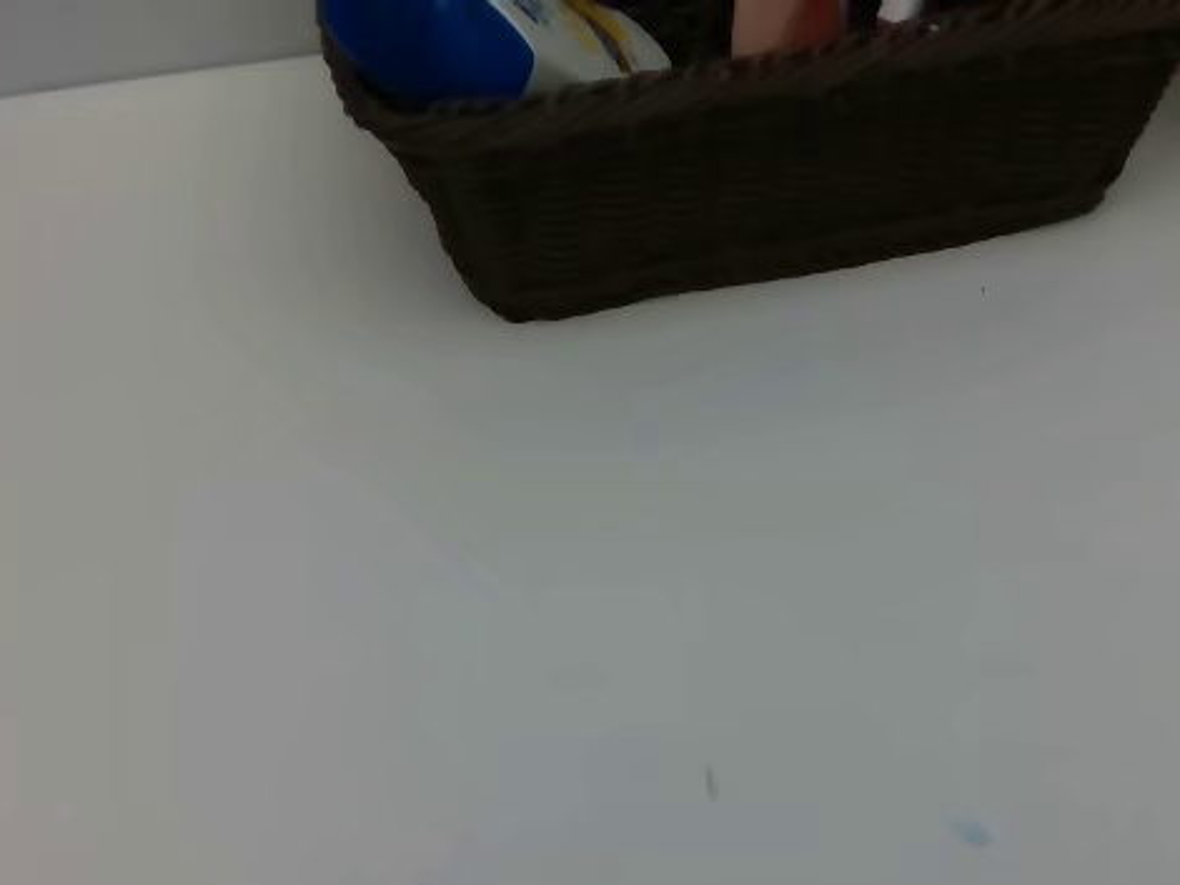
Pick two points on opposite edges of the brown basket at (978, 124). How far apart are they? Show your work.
Real size: about 24.7 cm
Opposite edges: (413, 180), (1161, 92)
Size in pixels = sqrt((1161 - 413)^2 + (180 - 92)^2) = 753 px
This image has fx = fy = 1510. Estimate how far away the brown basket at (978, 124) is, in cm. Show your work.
Depth = focal length * real size / size in pixels = 1510 * 24.7 / 753 = 49.5 cm
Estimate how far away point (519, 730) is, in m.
0.436
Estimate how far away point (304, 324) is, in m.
0.531
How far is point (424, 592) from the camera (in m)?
0.465
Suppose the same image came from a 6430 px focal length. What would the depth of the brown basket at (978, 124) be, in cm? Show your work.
Depth = focal length * real size / size in pixels = 6430 * 24.7 / 753 = 210.9 cm
